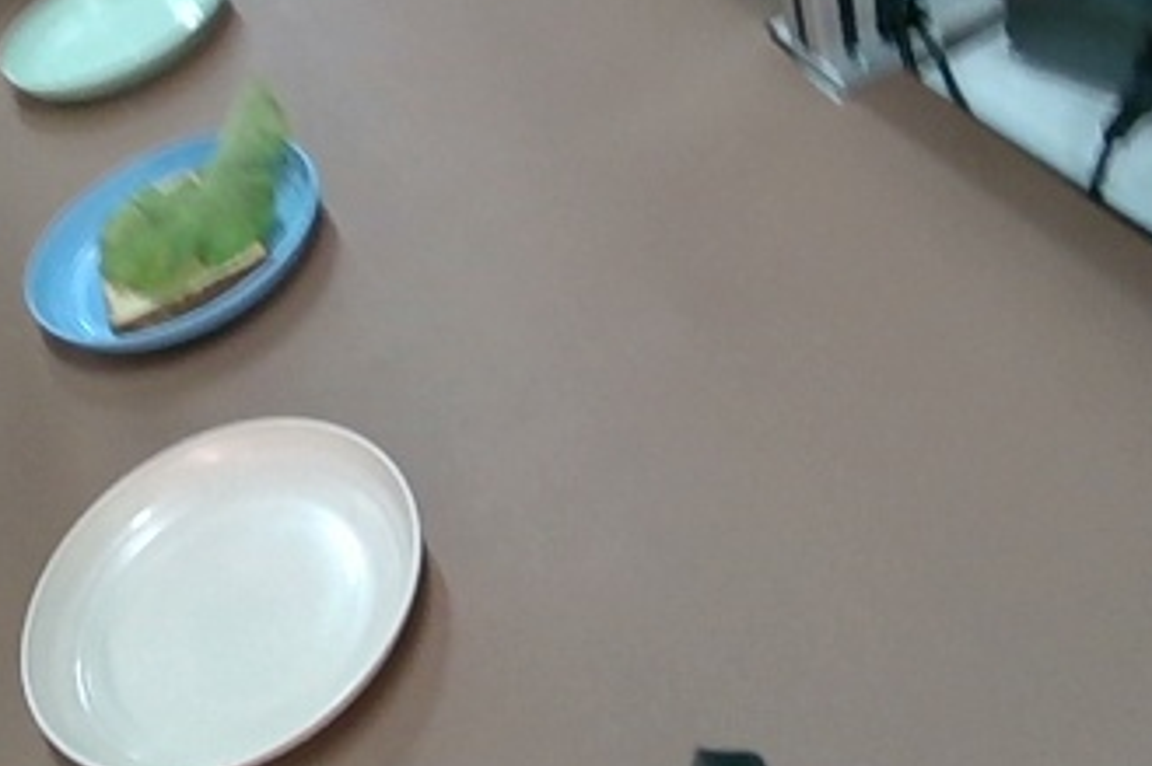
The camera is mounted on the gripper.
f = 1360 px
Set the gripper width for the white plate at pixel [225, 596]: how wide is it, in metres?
0.196 metres
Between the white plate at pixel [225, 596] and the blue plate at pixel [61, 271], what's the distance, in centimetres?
30.8 centimetres
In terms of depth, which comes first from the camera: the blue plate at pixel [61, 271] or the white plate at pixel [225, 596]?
the white plate
